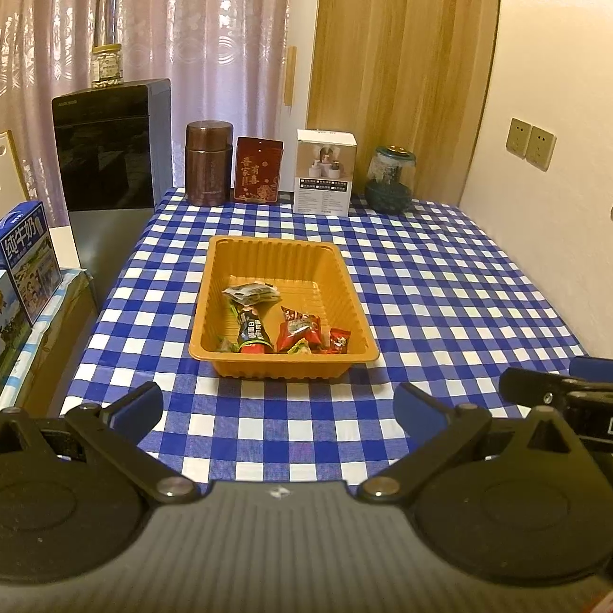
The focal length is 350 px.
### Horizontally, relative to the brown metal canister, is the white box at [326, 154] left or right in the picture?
right

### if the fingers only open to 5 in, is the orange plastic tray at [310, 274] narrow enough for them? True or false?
false

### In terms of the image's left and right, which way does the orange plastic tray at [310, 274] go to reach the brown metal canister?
left

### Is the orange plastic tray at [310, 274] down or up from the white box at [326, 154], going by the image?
down

